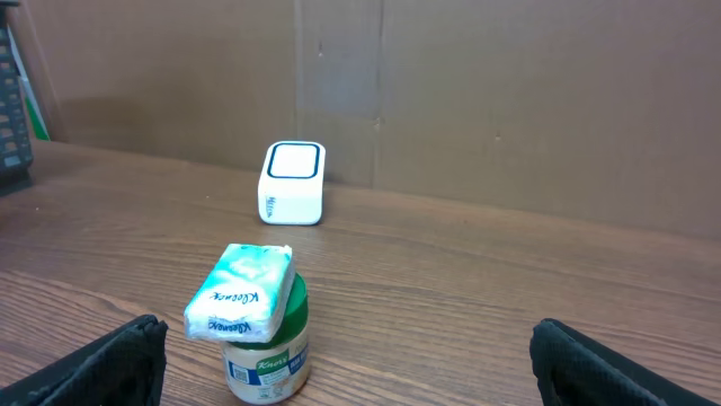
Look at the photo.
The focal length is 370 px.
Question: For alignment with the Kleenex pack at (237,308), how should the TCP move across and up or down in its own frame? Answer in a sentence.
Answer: The in-plane displacement from the gripper axis to the Kleenex pack at (237,308) amounts to 7.0 cm to the left and 7.3 cm down.

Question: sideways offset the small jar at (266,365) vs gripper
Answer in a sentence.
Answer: Centering the tool tip on the small jar at (266,365) calls for a sideways translation of 6.3 cm to the left.

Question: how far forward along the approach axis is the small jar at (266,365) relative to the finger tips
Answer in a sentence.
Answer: The along-axis distance from the fingertips to the small jar at (266,365) works out to 10.8 cm.

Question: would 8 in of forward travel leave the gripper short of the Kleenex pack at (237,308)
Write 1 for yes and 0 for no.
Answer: 0

